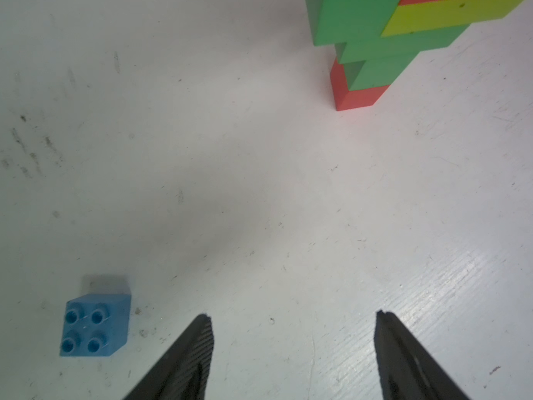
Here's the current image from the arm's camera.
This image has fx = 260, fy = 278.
Question: From the wrist cam's point of view, where is the lime brick seen at x=416, y=17 relative to the gripper's aim, horizontally and vertically? No need to be exact.
Answer: 5 cm to the right, 10 cm up

Question: In the approach direction, what's the distance between the fingertips and the lime brick seen at x=416, y=17? No need to be exact.
Answer: 6 cm

Question: Would the gripper have to move left or right to meet the small blue brick seen at x=98, y=314?
Answer: Left

